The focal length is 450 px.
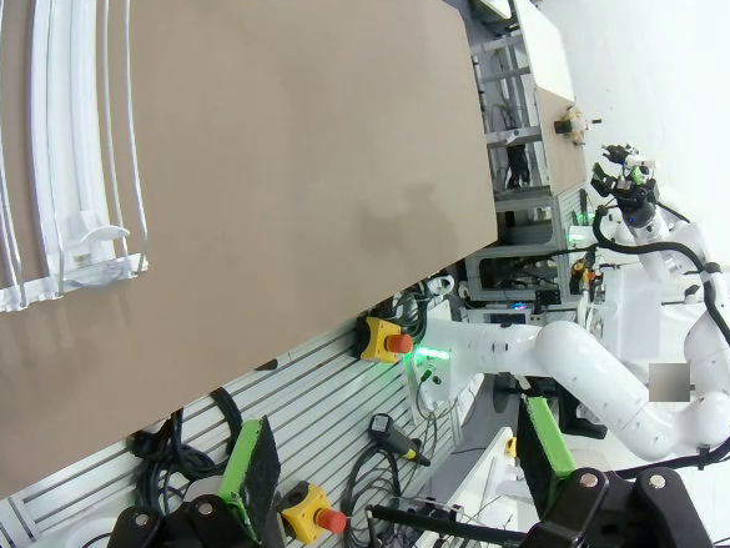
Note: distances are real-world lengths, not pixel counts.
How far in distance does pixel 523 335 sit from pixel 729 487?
3125 mm

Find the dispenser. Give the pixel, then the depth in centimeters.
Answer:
(59,121), 31.6 centimeters

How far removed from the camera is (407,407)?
39.10 inches

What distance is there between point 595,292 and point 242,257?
291.4 cm

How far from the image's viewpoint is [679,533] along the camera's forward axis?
3.37 inches

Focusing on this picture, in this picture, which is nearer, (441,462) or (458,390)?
(458,390)

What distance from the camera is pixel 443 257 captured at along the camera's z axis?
86.1cm

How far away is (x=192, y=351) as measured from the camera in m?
0.44

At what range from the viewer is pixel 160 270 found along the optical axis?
0.41 m

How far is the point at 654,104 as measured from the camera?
3209mm

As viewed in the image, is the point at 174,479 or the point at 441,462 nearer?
the point at 174,479

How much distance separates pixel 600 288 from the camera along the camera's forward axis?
112.98 inches

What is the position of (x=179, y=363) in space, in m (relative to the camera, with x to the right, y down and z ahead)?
(-0.187, 0.089, 0.423)

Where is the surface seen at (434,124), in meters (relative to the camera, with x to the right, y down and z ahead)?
(0.136, -0.295, 0.853)

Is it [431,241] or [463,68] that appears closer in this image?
[431,241]

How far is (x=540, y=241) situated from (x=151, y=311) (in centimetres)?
253.5

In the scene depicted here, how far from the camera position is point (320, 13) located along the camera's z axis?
0.59 m

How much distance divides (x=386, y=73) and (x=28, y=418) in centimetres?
71.0
